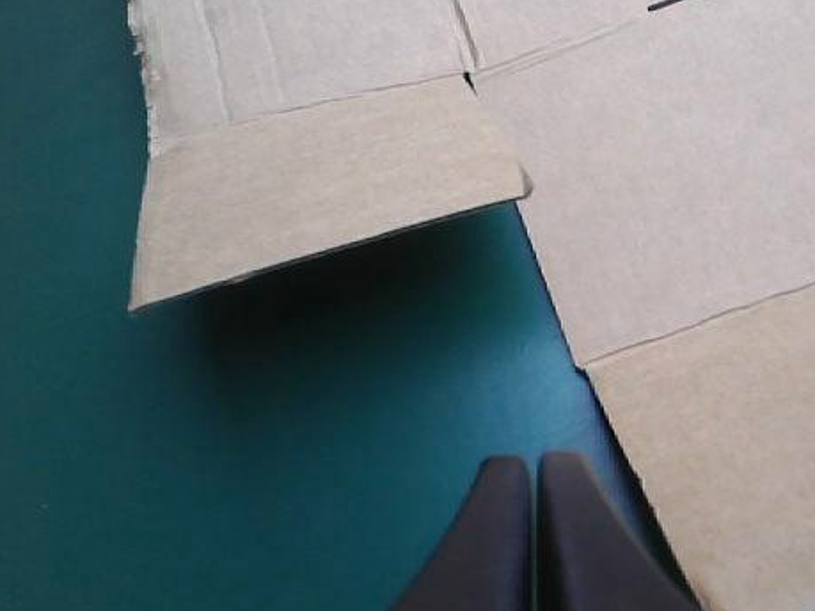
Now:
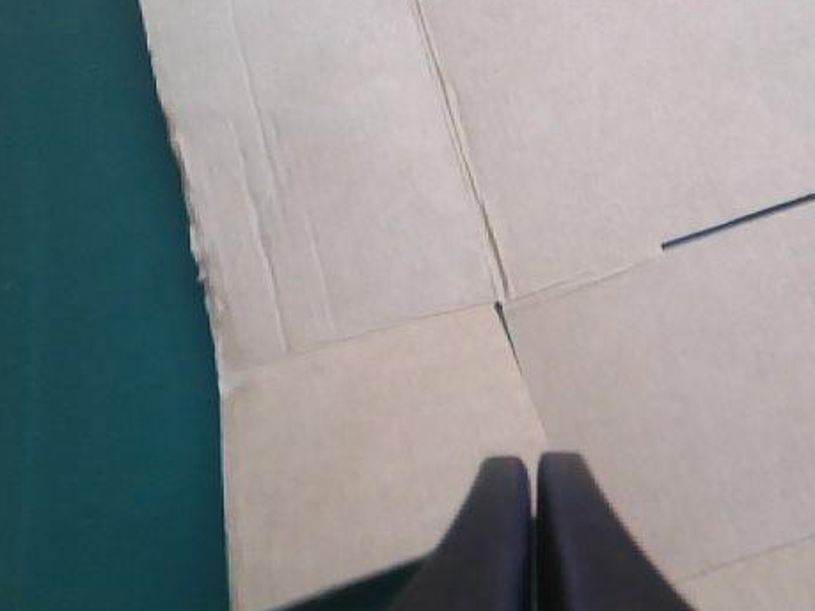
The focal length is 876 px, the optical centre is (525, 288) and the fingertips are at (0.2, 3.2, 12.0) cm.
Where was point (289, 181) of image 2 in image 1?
out of view
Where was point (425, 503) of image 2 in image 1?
[370, 203]
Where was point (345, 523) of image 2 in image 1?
[274, 225]
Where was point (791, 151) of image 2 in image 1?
out of view
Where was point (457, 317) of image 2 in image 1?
[420, 87]
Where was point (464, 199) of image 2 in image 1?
out of view
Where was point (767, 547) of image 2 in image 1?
[775, 293]
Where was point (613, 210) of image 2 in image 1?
out of view
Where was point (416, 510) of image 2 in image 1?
[359, 208]
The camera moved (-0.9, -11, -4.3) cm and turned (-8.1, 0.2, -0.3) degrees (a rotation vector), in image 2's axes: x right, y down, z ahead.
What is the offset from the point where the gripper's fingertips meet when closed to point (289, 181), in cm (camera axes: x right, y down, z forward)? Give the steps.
In image 1: out of view, so can't triangulate
Estimated depth ≈ 32.0 cm
Right of the camera = (x - centre x) · depth / focal length = (289 - 525) · 32.0 / 876 = -8.6 cm
Down from the camera = (y - centre y) · depth / focal length = (181 - 288) · 32.0 / 876 = -3.9 cm
From the fingertips = (right, down, depth) - fingertips = (-8.6, -3.9, 32.0) - (0.2, 3.2, 12.0) = (-8.8, -7.1, 20.0) cm
Would closing now pinch that exact spot? no
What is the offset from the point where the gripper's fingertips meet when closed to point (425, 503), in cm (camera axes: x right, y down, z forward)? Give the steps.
In image 1: (370, 203)
Lens distortion: small
Corrected for the turn = (370, 203) rotated by (8.1, -0.2, 0.3) degrees = (364, 74)
Disparity in y = 74 - 503 = -429 px
Pixels from centre = 74 - 288 = -214 px
Depth = (focal length · move down - pixels from centre · move ahead) / disparity = (876 · (-11) - (-214) · (-4.3)) / (-429) = (-9636 - 920.2) / (-429) = -10556.2 / (-429) = 24.6 cm
Right of the camera = (x - centre x) · depth / focal length = (425 - 525) · 24.6 / 876 = -2.8 cm
Down from the camera = (y - centre y) · depth / focal length = (503 - 288) · 24.6 / 876 = 6.0 cm
From the fingertips = (right, down, depth) - fingertips = (-2.8, 6.0, 24.6) - (0.2, 3.2, 12.0) = (-3.0, 2.8, 12.6) cm
Would closing now pinch that exact spot? no
